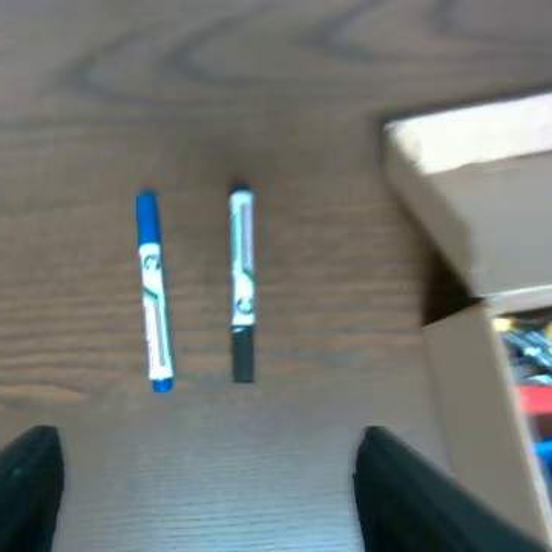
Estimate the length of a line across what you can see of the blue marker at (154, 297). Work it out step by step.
Actual size: about 14.3 cm
Edge pixels: (145, 192), (163, 392)
Size in pixels = sqrt((163 - 145)^2 + (392 - 192)^2) = 201 px
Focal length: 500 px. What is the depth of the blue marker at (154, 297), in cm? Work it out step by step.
Distance from the camera = focal length * actual size / size in pixels = 500 * 14.3 / 201 = 35.6 cm
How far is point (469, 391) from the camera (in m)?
0.269
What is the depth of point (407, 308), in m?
0.336
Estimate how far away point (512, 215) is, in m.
0.291
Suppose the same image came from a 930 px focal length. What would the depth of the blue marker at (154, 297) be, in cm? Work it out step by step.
Distance from the camera = focal length * actual size / size in pixels = 930 * 14.3 / 201 = 66.2 cm
